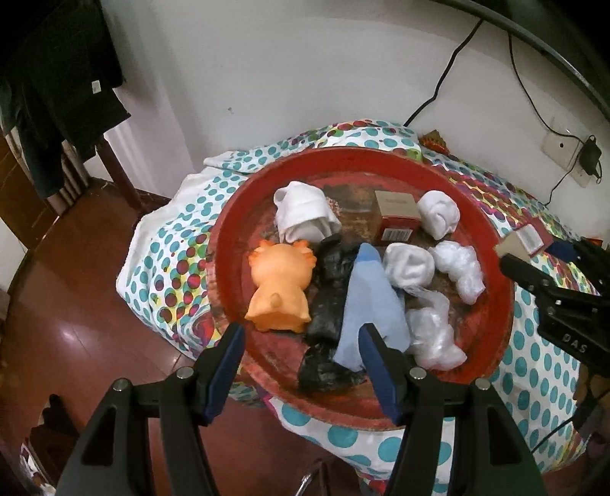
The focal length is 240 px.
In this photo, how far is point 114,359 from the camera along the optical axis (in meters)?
0.699

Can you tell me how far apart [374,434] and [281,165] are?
0.300 m

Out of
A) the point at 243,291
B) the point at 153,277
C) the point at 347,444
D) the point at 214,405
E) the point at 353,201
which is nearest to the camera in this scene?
the point at 214,405

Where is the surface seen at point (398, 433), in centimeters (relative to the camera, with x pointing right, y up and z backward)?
(8.1, -14.0, -14.4)

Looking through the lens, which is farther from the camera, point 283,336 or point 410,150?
point 410,150

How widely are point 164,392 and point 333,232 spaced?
0.201 m

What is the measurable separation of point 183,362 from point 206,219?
0.582m

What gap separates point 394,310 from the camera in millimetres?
146

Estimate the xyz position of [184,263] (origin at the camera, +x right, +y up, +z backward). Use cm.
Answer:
(-19.7, 0.1, -36.3)

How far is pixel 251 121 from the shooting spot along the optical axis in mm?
522

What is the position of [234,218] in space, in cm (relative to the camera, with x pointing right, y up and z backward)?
(-7.0, 4.7, -23.6)

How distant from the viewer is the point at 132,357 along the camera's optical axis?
0.714 m

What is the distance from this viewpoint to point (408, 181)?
297 mm

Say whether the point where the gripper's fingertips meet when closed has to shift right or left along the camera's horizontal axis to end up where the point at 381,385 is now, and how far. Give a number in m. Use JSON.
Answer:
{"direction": "right", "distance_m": 0.031}

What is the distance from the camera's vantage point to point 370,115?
0.393 m

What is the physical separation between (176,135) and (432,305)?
883mm

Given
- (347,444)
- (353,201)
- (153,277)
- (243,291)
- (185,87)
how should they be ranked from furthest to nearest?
1. (185,87)
2. (153,277)
3. (353,201)
4. (243,291)
5. (347,444)

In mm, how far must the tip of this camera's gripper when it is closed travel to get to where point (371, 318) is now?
51

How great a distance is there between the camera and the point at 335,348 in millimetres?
170

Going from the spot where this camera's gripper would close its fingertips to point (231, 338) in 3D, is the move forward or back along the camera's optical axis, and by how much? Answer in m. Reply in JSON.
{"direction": "back", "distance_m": 0.033}

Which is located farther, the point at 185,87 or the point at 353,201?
the point at 185,87

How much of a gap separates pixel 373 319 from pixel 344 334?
23mm

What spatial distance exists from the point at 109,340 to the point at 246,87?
109.3 cm

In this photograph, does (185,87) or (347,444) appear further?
(185,87)

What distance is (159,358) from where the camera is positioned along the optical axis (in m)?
0.726

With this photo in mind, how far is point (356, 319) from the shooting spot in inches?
6.17

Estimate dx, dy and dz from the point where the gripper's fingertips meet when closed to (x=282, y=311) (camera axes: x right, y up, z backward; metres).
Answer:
(-0.013, 0.001, -0.032)
